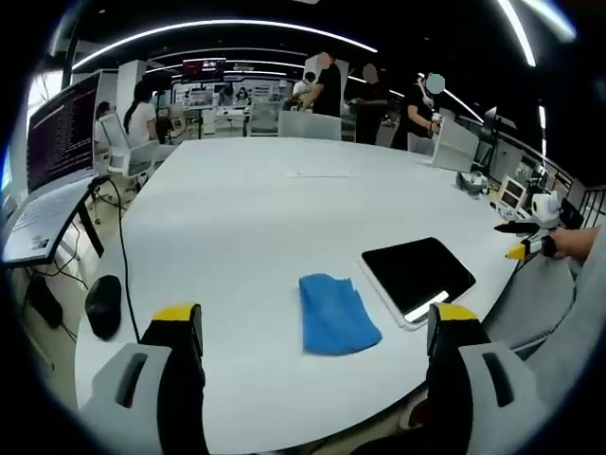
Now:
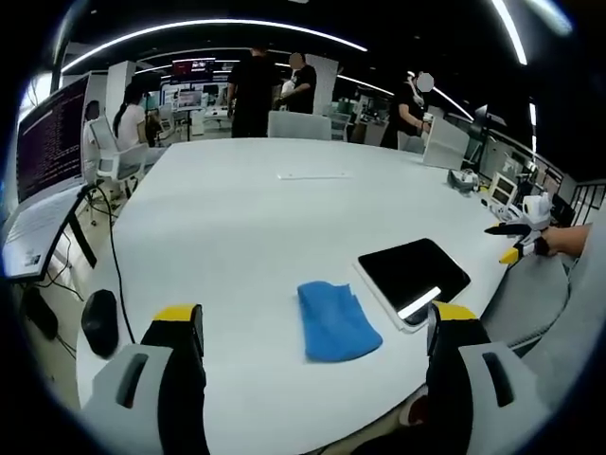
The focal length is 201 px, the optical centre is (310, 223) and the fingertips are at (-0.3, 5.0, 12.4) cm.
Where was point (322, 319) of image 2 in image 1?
[322, 312]
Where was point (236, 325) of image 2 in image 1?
[237, 317]
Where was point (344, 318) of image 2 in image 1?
[344, 311]
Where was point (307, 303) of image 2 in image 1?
[307, 296]
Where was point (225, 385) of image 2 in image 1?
[224, 378]
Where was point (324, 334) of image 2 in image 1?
[323, 327]
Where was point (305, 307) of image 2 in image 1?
[305, 300]
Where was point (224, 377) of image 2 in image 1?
[223, 370]
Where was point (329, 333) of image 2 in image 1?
[328, 326]
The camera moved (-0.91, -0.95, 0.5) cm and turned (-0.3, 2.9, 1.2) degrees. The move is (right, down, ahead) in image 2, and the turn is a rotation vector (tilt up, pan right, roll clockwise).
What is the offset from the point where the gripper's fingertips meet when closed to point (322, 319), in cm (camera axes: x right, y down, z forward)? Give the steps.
Match in image 1: (322, 312)
Lens distortion: small
With the camera's turn undone = (322, 312) rotated by (0.3, -2.9, -1.2) degrees = (314, 310)
Shift in y = 310 - 319 = -9 px, too small to triangulate
Estimated depth ≈ 23.1 cm
Right of the camera ≈ 1.4 cm
Down from the camera ≈ 11.9 cm
From the fingertips = (right, down, depth) - fingertips = (1.4, 11.9, 23.1) - (-0.3, 5.0, 12.4) = (1.7, 6.9, 10.7) cm
Would closing now pinch that exact spot? no
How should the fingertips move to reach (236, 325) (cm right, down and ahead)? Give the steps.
Match in image 1: (237, 317)
Lens distortion: too large to triangulate
Estimated depth ≈ 21.2 cm
Right of the camera ≈ -9.2 cm
Down from the camera ≈ 12.5 cm
From the fingertips = (right, down, depth) - fingertips = (-9.2, 12.5, 21.2) - (-0.3, 5.0, 12.4) = (-8.9, 7.5, 8.8) cm
Would closing now pinch that exact spot? no
